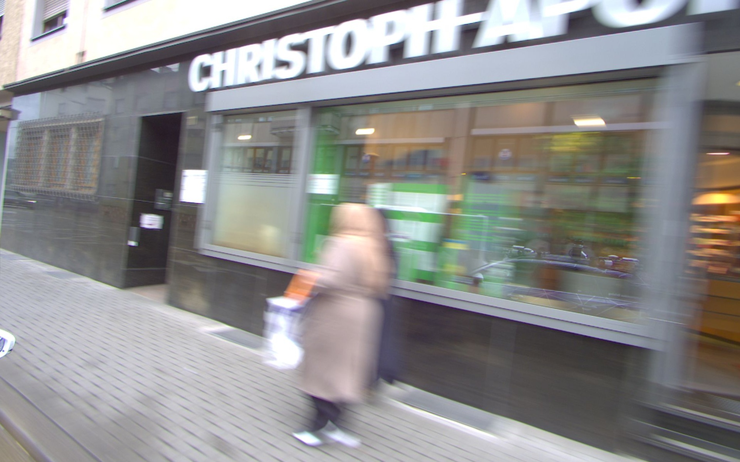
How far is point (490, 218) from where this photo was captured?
12.3 feet

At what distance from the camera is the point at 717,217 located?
6.57m

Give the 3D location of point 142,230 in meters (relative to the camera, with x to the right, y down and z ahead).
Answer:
(-3.98, -0.18, 6.61)

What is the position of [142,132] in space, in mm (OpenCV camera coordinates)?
(-3867, -1771, 6406)

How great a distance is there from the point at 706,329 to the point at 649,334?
3804 mm

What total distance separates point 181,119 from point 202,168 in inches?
36.8

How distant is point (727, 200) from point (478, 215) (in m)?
5.41

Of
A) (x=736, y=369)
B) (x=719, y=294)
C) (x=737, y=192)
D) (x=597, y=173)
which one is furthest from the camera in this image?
(x=737, y=192)

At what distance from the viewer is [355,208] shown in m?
5.85

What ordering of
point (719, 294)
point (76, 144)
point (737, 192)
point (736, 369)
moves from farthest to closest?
point (76, 144)
point (737, 192)
point (719, 294)
point (736, 369)

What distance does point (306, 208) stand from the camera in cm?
433

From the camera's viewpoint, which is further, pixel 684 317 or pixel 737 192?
pixel 737 192

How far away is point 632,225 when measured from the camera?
3.13 meters

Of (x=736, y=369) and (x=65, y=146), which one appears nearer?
(x=736, y=369)

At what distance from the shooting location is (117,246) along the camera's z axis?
6424mm

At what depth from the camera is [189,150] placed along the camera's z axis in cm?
556

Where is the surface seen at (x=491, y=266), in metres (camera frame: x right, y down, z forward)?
(1.18, 0.24, 3.74)

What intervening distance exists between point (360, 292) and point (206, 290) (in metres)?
3.63

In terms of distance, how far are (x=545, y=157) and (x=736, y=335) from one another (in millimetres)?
4231

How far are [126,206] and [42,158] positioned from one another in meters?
3.92

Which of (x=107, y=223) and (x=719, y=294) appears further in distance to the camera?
(x=107, y=223)

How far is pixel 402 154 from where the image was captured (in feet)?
14.7

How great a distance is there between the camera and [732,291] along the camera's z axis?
5.12 metres
